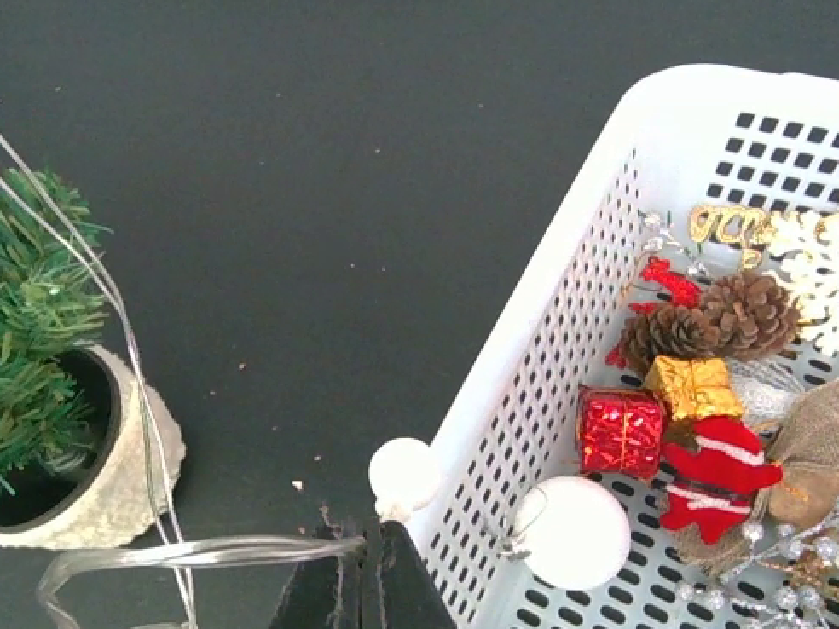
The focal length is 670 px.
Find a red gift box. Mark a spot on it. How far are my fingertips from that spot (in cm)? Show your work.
Where the fingertips would meet: pixel (358, 558), depth: about 9.6 cm
Red gift box: pixel (621, 421), depth: about 30.0 cm
Ahead = object depth - fingertip depth = 30.0 - 9.6 = 20.4 cm
Right of the fingertips: about 12.5 cm
Down from the fingertips: about 1.0 cm
Distance = sqrt(ahead^2 + right^2 + down^2) = sqrt(20.4^2 + 12.5^2 + 1.0^2) = 23.9 cm
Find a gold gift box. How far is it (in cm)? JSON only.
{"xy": [693, 387], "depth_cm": 30.5}
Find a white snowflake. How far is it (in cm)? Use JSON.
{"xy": [836, 265], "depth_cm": 32.5}
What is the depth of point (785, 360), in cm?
33.9
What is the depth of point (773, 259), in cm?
34.8
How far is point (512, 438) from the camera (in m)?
0.28
